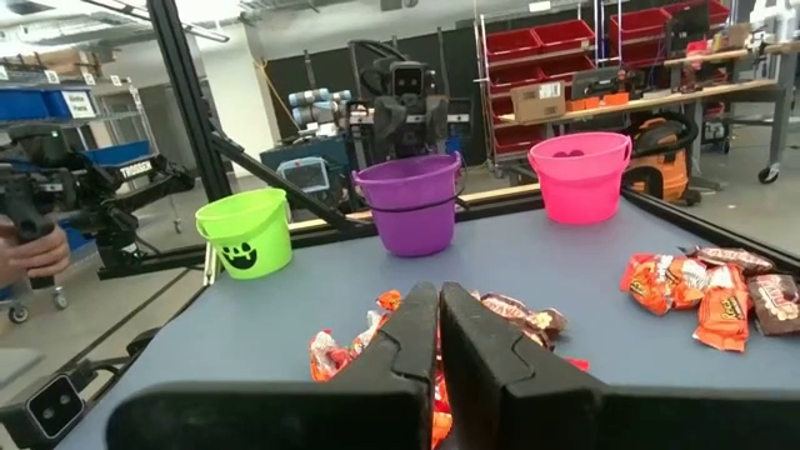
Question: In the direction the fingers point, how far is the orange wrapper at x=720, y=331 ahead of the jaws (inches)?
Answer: Around 7.5 in to go.

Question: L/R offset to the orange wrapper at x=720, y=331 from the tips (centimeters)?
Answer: Best guess: 25.9 cm to the right.

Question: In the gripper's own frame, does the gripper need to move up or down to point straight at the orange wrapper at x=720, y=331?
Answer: Move the gripper down.

